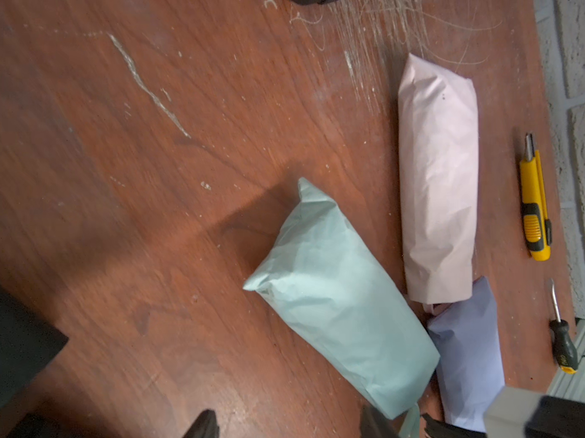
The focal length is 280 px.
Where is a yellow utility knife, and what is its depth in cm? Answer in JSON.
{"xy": [532, 189], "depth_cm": 34.6}
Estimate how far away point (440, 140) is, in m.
0.209
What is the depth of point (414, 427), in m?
0.249
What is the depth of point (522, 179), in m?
0.351
